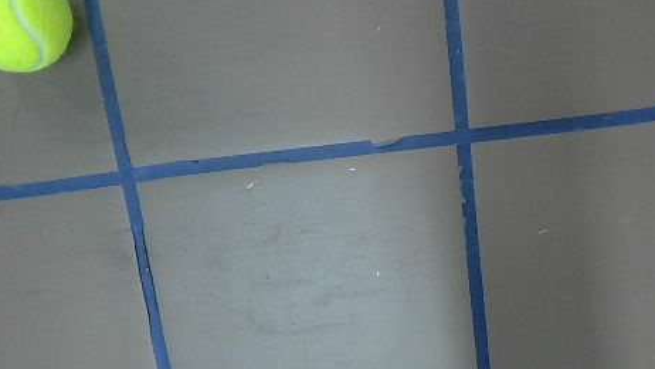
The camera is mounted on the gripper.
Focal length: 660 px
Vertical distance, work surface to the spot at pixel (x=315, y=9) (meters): 0.000
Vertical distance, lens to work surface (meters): 0.467
